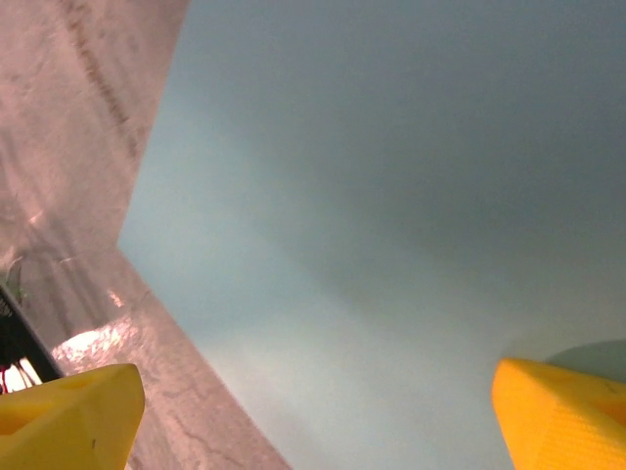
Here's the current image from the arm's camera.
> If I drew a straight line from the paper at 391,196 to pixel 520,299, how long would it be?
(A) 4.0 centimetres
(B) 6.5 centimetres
(A)
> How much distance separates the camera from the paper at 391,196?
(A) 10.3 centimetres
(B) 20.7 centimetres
(A)
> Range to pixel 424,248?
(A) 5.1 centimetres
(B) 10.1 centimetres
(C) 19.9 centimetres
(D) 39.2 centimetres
(B)
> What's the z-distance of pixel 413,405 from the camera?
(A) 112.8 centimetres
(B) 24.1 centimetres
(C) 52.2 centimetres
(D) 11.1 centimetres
(D)
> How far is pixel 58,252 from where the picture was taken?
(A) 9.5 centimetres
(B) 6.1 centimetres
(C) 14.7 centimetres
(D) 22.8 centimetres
(D)
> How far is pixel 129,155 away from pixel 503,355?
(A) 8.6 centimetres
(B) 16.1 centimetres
(B)
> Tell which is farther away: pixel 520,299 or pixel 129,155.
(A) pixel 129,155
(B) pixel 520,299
(A)
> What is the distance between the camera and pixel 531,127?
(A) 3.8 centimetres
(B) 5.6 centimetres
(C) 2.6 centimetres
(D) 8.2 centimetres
(D)
